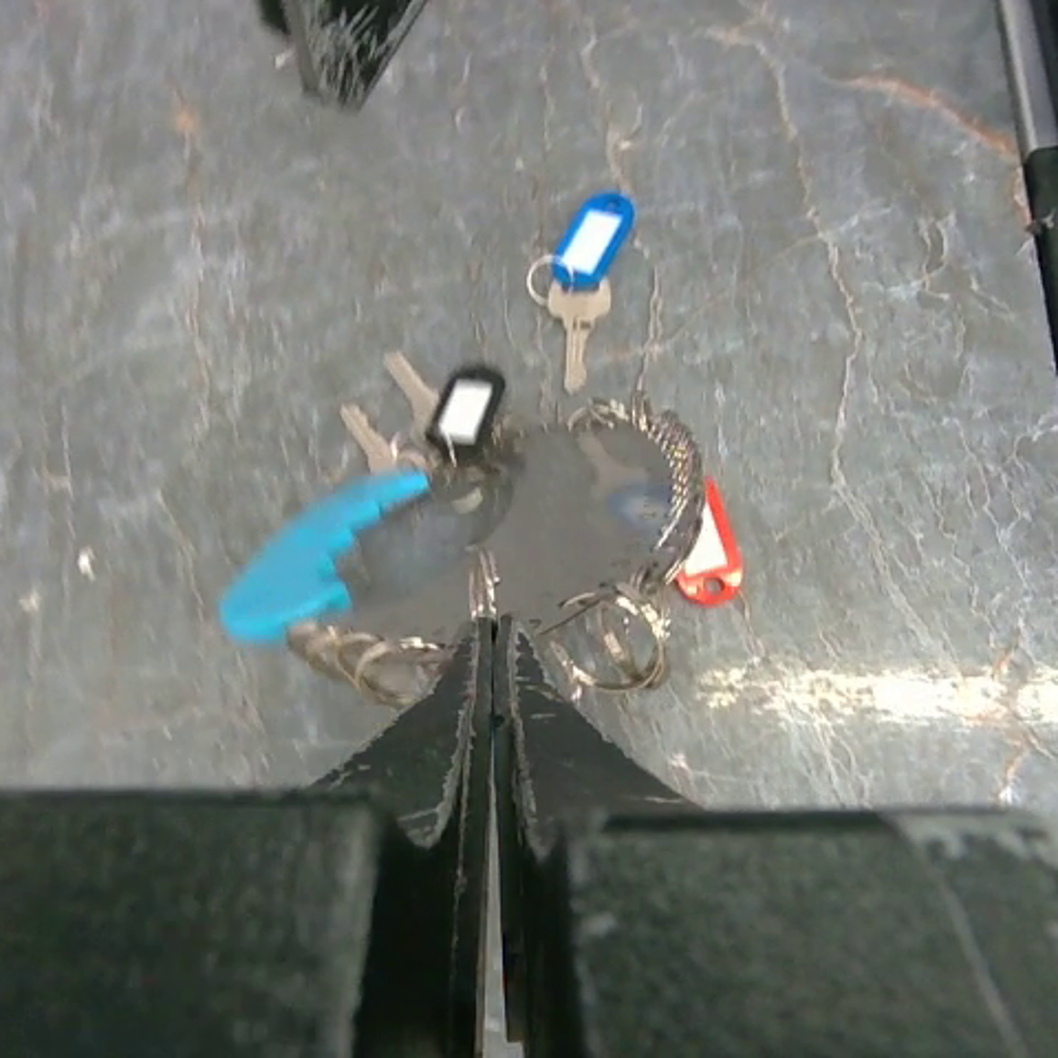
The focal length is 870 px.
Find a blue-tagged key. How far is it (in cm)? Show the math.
Position in the image: (605, 221)
Edge pixels: (569, 227), (617, 254)
Span in pixels = sqrt((617 - 569)^2 + (254 - 227)^2) = 55 px
Real span ≈ 2.3 cm
Depth = focal length * real span / span in pixels = 870 * 2.3 / 55 = 36.4 cm
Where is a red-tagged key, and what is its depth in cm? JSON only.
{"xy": [710, 574], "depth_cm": 28.4}
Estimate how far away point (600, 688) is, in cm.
27.4
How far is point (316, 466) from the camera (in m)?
0.328
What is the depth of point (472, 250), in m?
0.354
